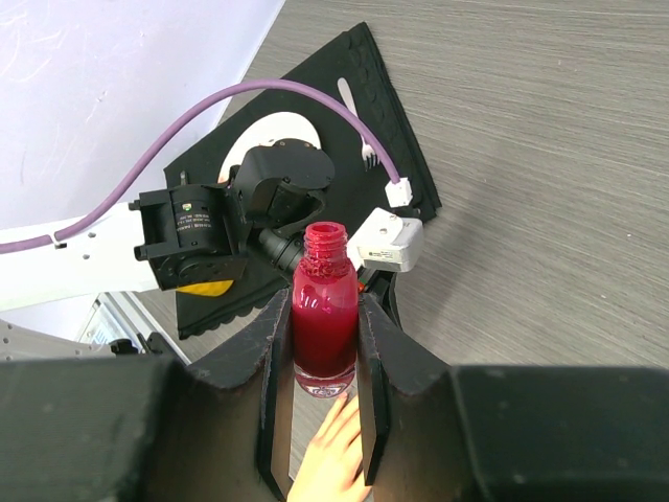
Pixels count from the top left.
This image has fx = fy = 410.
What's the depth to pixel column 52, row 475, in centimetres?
2.9 centimetres

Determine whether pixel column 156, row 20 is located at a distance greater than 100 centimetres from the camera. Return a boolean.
False

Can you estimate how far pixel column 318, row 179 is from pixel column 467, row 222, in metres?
0.230 metres

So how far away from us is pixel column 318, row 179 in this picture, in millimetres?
321 millimetres

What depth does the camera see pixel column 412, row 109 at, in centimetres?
55.6 centimetres

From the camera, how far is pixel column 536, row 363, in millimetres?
405 millimetres

